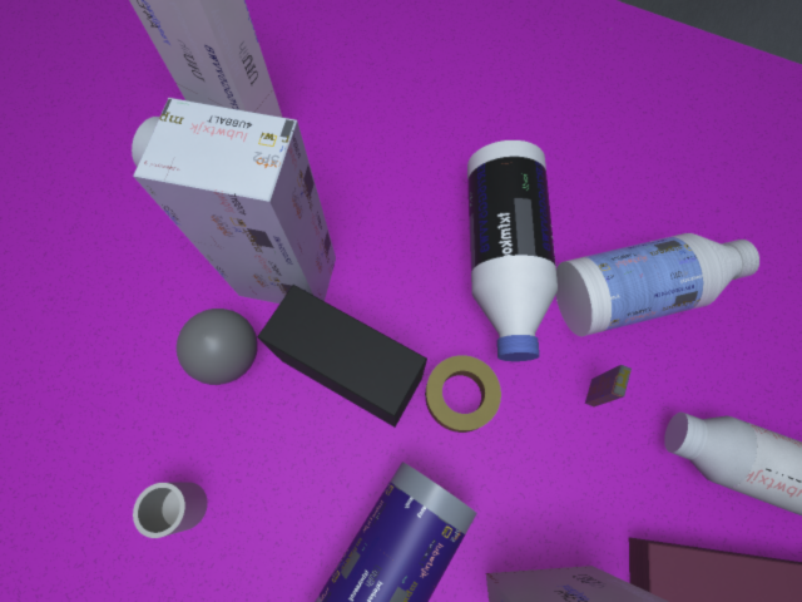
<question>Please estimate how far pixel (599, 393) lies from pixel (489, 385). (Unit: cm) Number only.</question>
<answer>7.9</answer>
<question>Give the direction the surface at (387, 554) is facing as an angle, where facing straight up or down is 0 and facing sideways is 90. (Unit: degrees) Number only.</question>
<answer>15</answer>
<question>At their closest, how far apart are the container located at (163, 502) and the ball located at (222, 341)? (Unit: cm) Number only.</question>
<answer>6.8</answer>
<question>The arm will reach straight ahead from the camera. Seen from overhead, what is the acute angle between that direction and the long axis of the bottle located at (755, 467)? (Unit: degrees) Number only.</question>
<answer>70</answer>
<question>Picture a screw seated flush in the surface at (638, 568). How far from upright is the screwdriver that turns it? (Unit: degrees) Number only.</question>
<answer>90</answer>
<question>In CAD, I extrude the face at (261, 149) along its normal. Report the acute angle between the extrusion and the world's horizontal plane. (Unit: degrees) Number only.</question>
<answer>90</answer>
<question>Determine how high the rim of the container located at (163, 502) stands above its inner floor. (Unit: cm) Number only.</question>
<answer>3.5</answer>
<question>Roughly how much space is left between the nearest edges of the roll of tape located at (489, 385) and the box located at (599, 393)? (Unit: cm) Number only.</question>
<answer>6.8</answer>
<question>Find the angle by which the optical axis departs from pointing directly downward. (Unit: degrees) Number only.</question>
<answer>19</answer>
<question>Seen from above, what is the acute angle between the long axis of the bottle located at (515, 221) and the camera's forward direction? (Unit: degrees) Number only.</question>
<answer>0</answer>
